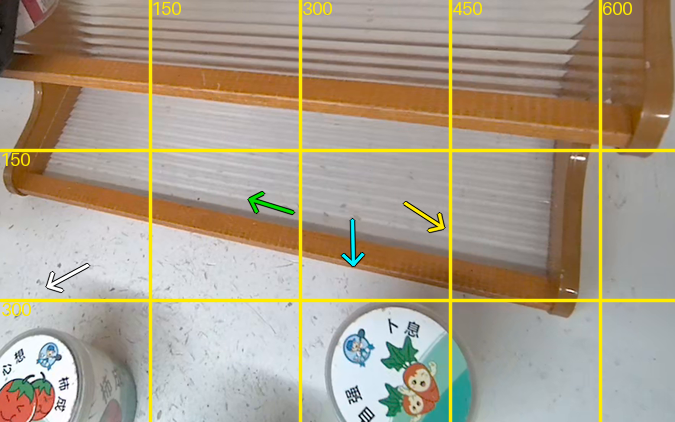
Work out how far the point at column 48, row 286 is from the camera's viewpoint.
about 440 mm
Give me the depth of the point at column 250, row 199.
about 460 mm
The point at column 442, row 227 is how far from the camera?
about 438 mm
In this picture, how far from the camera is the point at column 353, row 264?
about 424 mm
